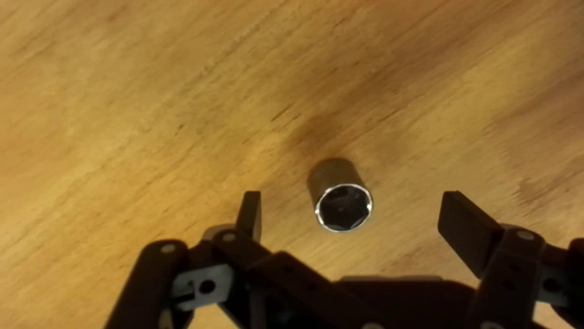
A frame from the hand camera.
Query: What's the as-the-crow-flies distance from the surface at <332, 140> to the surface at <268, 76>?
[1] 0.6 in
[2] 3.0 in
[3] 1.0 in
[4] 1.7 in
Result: [4]
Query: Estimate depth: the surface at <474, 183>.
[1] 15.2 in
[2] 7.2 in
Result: [2]
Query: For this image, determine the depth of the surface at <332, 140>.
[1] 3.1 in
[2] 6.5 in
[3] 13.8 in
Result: [2]
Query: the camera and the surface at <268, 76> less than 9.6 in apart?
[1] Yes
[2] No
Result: [1]
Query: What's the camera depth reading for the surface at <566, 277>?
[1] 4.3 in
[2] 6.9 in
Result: [1]
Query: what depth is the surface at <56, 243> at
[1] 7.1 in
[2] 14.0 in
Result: [1]
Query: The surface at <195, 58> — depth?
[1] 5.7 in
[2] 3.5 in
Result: [1]
